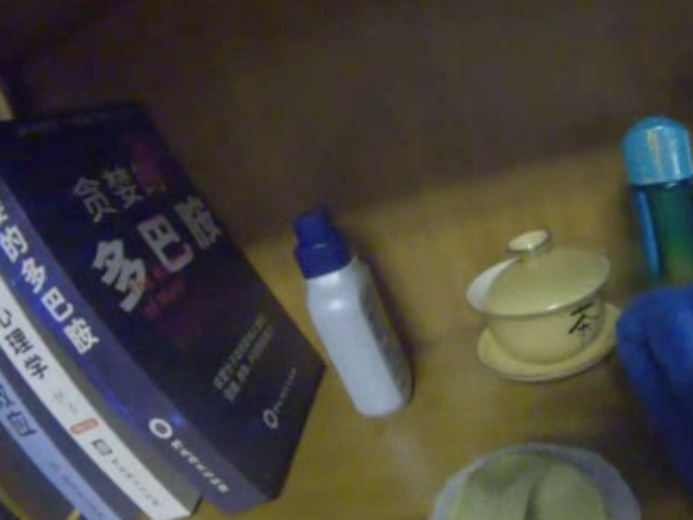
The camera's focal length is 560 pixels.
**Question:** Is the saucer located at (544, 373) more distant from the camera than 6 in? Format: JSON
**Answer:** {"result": true}

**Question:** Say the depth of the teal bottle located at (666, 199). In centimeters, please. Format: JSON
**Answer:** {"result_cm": 24.2}

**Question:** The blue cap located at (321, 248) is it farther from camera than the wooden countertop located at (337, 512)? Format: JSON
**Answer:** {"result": true}

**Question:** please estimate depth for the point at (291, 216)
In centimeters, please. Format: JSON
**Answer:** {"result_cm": 37.6}

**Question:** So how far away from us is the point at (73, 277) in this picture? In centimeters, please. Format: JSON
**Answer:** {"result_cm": 23.8}

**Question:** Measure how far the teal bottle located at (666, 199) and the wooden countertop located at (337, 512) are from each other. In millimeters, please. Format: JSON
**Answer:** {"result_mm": 240}

